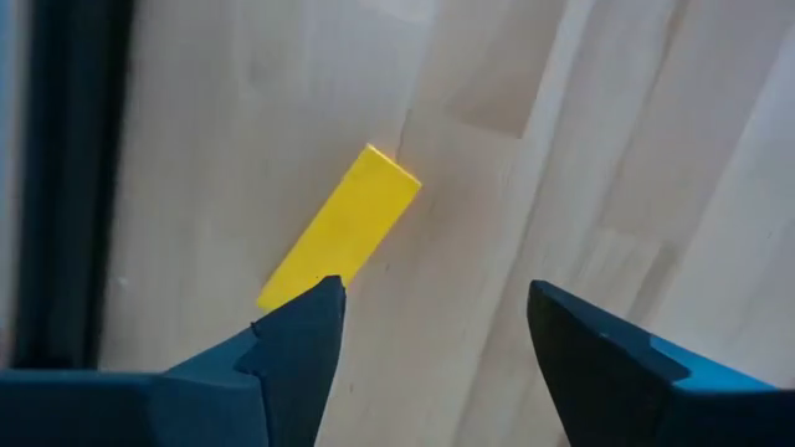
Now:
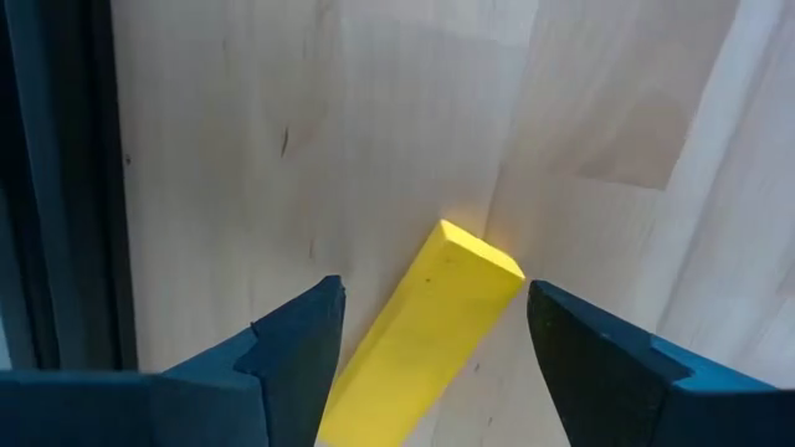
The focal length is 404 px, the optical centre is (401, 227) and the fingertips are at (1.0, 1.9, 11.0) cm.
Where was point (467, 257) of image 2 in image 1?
[386, 166]
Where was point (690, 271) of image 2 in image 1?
[540, 202]
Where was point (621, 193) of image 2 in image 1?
[491, 138]
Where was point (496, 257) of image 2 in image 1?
[403, 171]
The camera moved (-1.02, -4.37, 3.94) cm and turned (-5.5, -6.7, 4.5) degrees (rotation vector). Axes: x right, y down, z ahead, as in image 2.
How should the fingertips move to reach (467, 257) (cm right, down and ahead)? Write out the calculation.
In image 1: (386, 166)
Lens distortion: small
Corrected for the turn = (386, 166) rotated by (5.5, 6.7, -4.5) degrees = (427, 125)
Disparity in y = 125 − 257 = -132 px
Pixels from centre = 125 − 227 = -102 px
Depth = (focal length × move down − pixels from centre × move ahead) / disparity = (404 × (-4.37) − (-102) × 3.94) / (-132) = (-1765.48 − (-401.88)) / (-132) = -1363.6 / (-132) = 10.3 cm
Right of the camera = (x − centre x) × depth / focal length = (467 − 401) × 10.3 / 404 = 1.7 cm
Down from the camera = (y − centre y) × depth / focal length = (257 − 227) × 10.3 / 404 = 0.8 cm
Offset = (right, down, depth) − fingertips = (1.7, 0.8, 10.3) − (1.0, 1.9, 11.0) = (0.7, -1.1, -0.7) cm
Between the fingers? maybe
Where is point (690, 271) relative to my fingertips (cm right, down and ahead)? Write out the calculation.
In image 1: (540, 202)
Lens distortion: small
Corrected for the turn = (540, 202) rotated by (5.5, 6.7, -4.5) degrees = (593, 147)
Disparity in y = 147 − 271 = -124 px
Pixels from centre = 147 − 227 = -80 px
Depth = (focal length × move down − pixels from centre × move ahead) / disparity = (404 × (-4.37) − (-80) × 3.94) / (-124) = (-1765.48 − (-315.2)) / (-124) = -1450.28 / (-124) = 11.7 cm
Right of the camera ≈ 8.5 cm
Down from the camera ≈ 1.3 cm
Offset = (right, down, depth) − fingertips = (8.5, 1.3, 11.7) − (1.0, 1.9, 11.0) = (7.5, -0.6, 0.7) cm
Between the fingers? no
